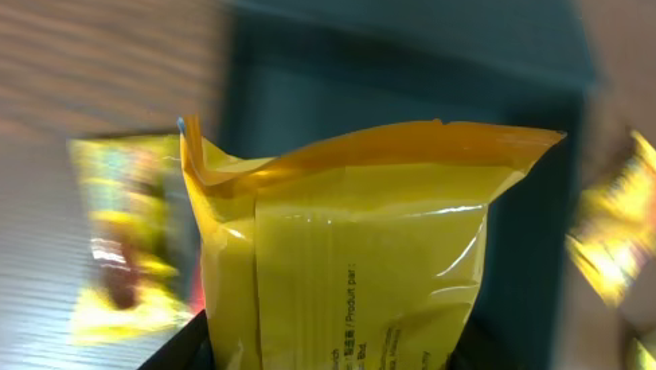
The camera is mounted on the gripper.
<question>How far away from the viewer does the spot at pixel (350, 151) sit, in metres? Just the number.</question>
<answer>0.073</answer>
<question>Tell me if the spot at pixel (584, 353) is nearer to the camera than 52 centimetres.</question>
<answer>yes</answer>
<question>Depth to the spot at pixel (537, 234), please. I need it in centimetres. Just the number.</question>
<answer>25.2</answer>
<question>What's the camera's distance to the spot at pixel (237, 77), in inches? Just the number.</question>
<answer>10.4</answer>
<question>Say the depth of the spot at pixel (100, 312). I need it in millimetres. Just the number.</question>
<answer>229</answer>
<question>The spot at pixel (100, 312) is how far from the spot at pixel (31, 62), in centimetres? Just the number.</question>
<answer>14.2</answer>
